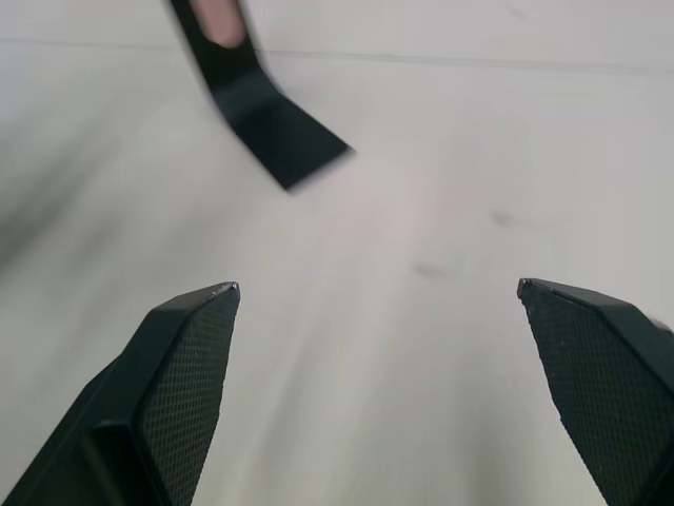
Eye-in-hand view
I'm trying to figure out how much farther back pixel x=344, y=128 is than pixel x=635, y=311. Any idea?
[A] 439 millimeters [B] 1953 millimeters [C] 926 millimeters [D] 208 millimeters
[D] 208 millimeters
I'm trying to figure out how much farther back pixel x=509, y=228 is than pixel x=210, y=352. Any idea?
[A] 197 millimeters [B] 132 millimeters
[B] 132 millimeters
I'm trying to figure out how much farther back pixel x=292, y=201 is than pixel x=609, y=486. Any idea?
[A] 182 millimeters [B] 298 millimeters
[A] 182 millimeters
How far does the camera sit from pixel x=336, y=133?
[A] 279 millimeters [B] 166 millimeters
[A] 279 millimeters
